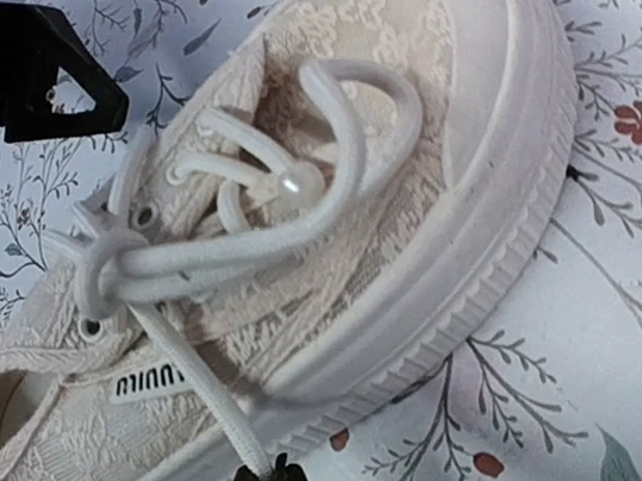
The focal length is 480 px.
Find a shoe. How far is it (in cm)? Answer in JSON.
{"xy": [348, 196], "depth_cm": 7.9}
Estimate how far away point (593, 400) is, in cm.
9.1
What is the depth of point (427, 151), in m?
0.086
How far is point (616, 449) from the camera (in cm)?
8.3
